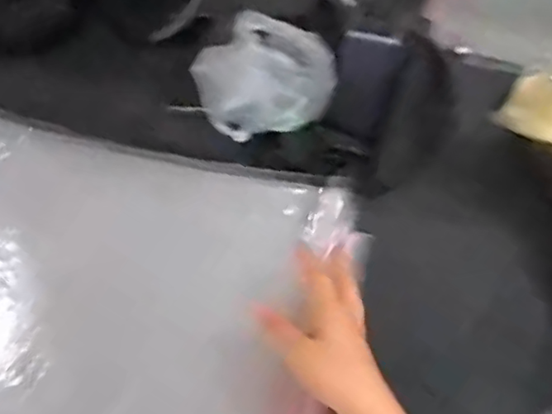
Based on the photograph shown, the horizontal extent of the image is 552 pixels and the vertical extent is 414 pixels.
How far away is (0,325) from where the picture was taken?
1.488ft

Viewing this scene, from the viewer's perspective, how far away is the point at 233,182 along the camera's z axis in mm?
546

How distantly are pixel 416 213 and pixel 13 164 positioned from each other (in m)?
0.383

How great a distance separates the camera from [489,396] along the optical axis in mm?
481

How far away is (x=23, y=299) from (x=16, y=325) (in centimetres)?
2.4

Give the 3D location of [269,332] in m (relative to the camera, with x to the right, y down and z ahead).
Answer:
(-0.005, 0.098, 0.440)

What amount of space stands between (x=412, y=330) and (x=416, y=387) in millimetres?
54

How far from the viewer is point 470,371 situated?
0.500 meters

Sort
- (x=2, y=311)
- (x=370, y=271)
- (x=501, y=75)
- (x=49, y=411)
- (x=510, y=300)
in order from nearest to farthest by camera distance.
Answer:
(x=49, y=411) < (x=2, y=311) < (x=510, y=300) < (x=370, y=271) < (x=501, y=75)

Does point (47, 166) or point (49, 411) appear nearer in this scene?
point (49, 411)

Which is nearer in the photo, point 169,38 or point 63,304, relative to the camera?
point 63,304

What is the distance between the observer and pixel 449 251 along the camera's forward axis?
55.3 centimetres

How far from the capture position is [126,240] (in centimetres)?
51.2

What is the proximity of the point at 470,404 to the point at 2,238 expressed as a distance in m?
0.431

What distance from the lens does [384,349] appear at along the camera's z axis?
21.43 inches

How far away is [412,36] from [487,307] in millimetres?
343

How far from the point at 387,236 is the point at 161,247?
219 millimetres

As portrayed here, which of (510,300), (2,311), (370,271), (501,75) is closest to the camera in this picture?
(2,311)

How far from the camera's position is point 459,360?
0.510 meters

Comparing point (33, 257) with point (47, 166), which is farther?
point (47, 166)

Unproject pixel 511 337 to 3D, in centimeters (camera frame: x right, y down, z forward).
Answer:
(20.2, 11.4, 49.6)

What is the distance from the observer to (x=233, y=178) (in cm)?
54.8

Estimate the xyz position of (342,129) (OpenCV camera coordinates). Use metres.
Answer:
(0.066, -0.074, 0.599)
